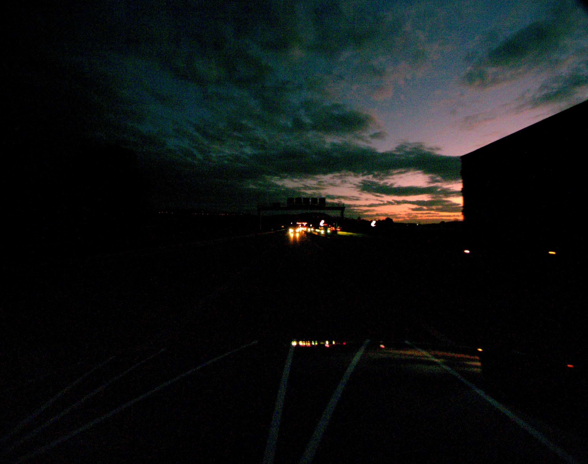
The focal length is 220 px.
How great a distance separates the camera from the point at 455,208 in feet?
26.1

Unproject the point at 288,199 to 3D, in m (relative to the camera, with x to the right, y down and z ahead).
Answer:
(-1.36, -7.90, 53.00)

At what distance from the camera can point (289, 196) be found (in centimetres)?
5106

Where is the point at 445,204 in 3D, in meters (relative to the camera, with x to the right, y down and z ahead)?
(5.91, -1.08, 8.47)

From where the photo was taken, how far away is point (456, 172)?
7.83m

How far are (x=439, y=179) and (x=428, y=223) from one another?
6.30 ft

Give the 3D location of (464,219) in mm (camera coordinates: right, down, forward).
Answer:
(5953, -431, 7563)

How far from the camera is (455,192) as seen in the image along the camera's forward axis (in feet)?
26.0

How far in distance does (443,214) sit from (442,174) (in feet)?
5.22

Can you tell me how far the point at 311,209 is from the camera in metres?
52.9

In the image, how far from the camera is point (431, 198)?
30.5 feet

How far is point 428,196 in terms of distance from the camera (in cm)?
948

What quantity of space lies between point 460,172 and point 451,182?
507 mm

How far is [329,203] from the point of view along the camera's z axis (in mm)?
52027

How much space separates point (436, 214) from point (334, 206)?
143ft

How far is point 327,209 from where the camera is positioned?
52.8m

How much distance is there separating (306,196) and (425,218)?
44.3m

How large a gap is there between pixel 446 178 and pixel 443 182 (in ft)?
0.83
